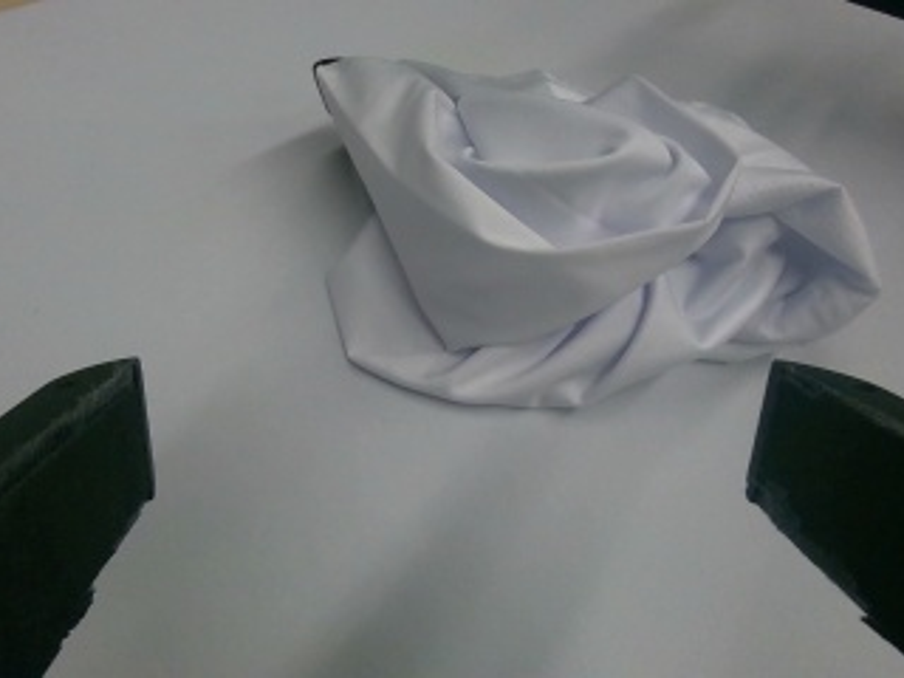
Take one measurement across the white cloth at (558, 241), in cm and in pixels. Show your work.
Actual size ≈ 16.8 cm
Edges: (364, 226), (874, 266)
Size in pixels = √((874 − 364)² + (266 − 226)²) = 512 px
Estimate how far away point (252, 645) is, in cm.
15.4
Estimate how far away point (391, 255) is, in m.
0.227
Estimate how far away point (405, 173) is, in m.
0.185
